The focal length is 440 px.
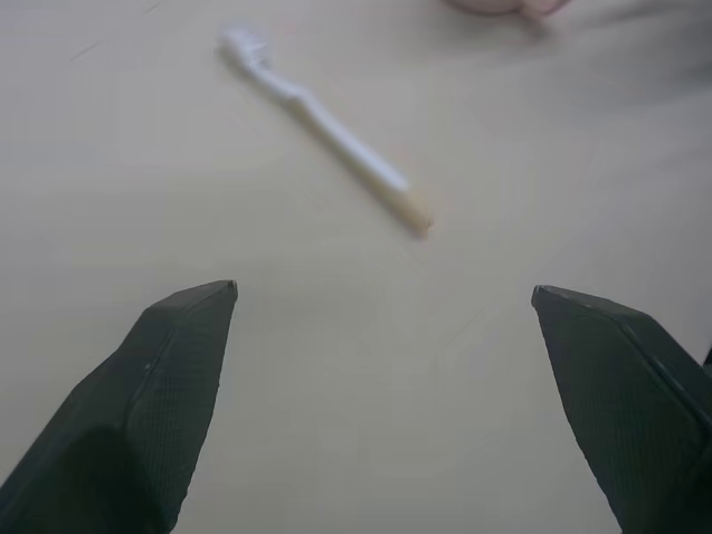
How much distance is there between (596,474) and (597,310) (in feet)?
0.09

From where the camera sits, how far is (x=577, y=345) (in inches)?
3.27

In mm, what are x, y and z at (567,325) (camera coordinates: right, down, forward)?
(42, 12, 88)

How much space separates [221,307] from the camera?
92 millimetres

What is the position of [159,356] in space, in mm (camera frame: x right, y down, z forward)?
(-29, 13, 64)

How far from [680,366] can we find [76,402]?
8.5 centimetres

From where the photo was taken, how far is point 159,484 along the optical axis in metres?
0.06

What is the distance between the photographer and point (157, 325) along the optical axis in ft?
0.23

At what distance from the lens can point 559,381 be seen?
0.09 metres

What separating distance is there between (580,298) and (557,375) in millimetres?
17

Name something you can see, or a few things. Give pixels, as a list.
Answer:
- toothbrush [324,123]

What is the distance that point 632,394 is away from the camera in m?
0.07

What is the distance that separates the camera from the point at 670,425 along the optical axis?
2.38 inches

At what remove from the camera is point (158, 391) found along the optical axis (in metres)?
0.06
